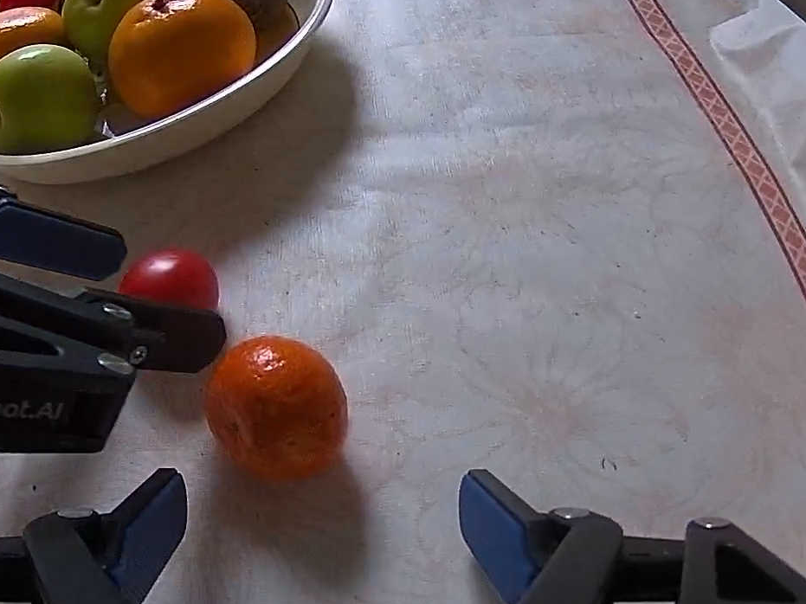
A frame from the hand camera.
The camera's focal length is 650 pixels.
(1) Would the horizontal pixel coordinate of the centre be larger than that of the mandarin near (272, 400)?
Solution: yes
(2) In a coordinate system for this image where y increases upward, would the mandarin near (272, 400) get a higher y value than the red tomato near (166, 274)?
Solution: no
